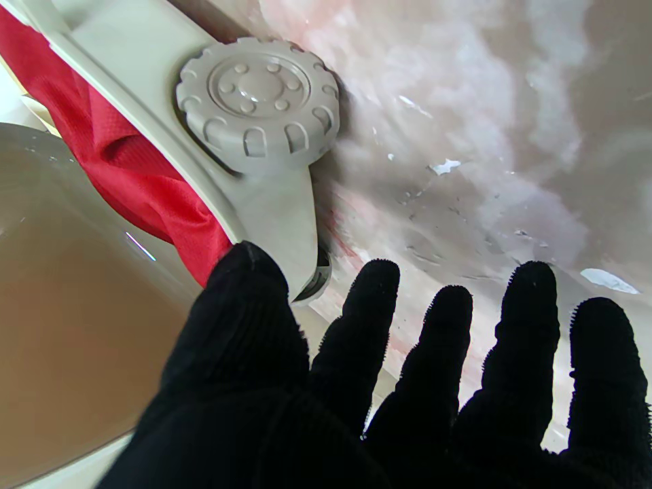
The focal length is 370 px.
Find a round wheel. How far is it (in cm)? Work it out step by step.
Position in the image: (255, 89)
Edge pixels: (178, 105), (338, 105)
Size in pixels = 338 − 178 = 160 px
Actual size ≈ 5.6 cm
Depth = focal length × actual size ÷ size in pixels = 370 × 5.6 ÷ 160 = 12.9 cm
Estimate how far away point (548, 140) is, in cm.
10.8
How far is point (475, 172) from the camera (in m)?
0.134
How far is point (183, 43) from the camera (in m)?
0.139
